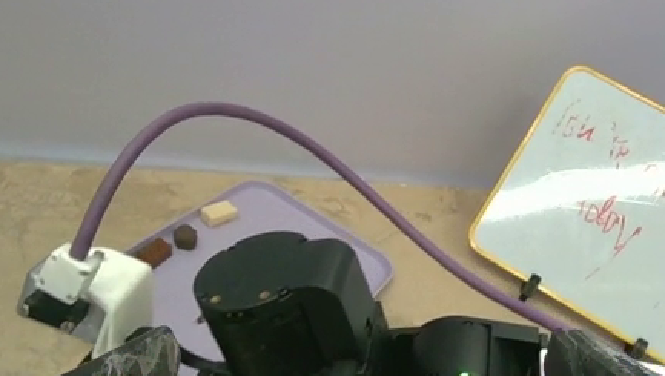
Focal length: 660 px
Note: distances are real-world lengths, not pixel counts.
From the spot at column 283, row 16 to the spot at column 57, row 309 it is 53cm.
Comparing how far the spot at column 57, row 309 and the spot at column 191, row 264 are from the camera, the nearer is the spot at column 57, row 309.
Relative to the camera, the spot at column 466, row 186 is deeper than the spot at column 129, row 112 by 20cm.
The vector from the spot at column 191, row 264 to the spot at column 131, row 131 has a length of 20cm.
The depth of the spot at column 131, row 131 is 81cm.
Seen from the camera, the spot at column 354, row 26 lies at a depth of 79cm.
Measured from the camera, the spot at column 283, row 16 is 77cm away.
